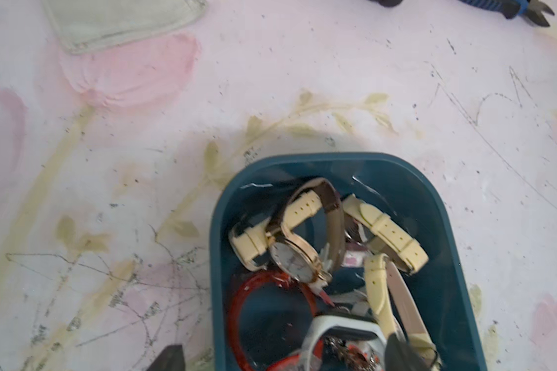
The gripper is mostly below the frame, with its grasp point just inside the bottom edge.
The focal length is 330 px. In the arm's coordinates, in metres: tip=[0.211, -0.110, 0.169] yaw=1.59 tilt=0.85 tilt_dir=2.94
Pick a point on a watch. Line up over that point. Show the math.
Watch: pixel (294, 255)
Going straight down, the gripper lands at: (235, 330)
Offset right in the image ≈ 0.030 m
Offset up in the image ≈ 0.042 m
Image right, in the arm's axes = (cos(yaw), sin(yaw)) = (cos(1.59), sin(1.59)) = (-0.019, 1.000)
Image up, in the arm's axes = (-sin(yaw), cos(yaw)) = (-1.000, -0.019)
Move = offset right × image right + offset up × image up = 0.030 × (-0.019, 1.000) + 0.042 × (-1.000, -0.019) = (-0.043, 0.029) m
Goal = tip + move = (0.211, -0.110) + (-0.043, 0.029) = (0.168, -0.081) m
Length of the move = √((-0.043)² + 0.029²) = 0.052 m
Lined up to begin with (within 0.02 m)? 0.052 ≥ 0.02, so no
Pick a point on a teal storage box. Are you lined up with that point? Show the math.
Teal storage box: pixel (373, 176)
Going straight down, the gripper lands at: (235, 330)
Offset right in the image ≈ 0.093 m
Offset up in the image ≈ 0.099 m
Image right, in the arm's axes = (cos(yaw), sin(yaw)) = (cos(1.59), sin(1.59)) = (-0.019, 1.000)
Image up, in the arm's axes = (-sin(yaw), cos(yaw)) = (-1.000, -0.019)
Move = offset right × image right + offset up × image up = 0.093 × (-0.019, 1.000) + 0.099 × (-1.000, -0.019) = (-0.101, 0.091) m
Goal = tip + move = (0.211, -0.110) + (-0.101, 0.091) = (0.110, -0.019) m
Length of the move = √((-0.101)² + 0.091²) = 0.136 m
Lined up (within 0.02 m)? 0.136 ≥ 0.02, so no
